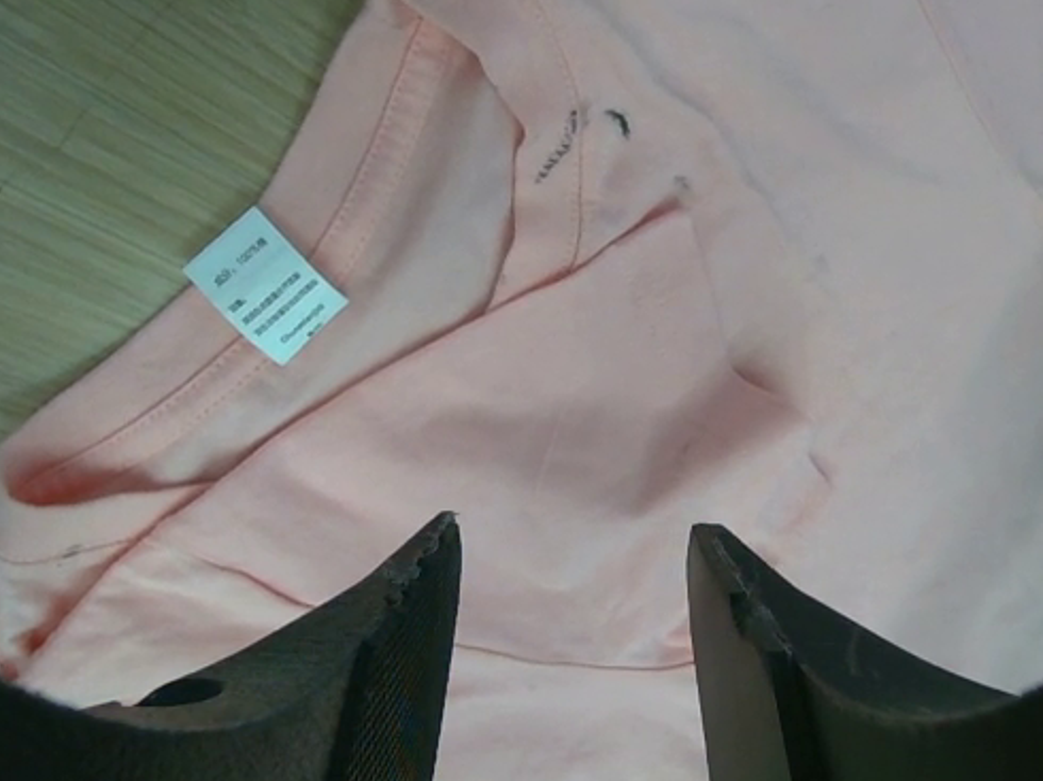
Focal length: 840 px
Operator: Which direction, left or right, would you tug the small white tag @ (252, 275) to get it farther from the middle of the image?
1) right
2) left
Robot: 2)
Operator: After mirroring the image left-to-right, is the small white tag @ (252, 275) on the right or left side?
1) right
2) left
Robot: 1)
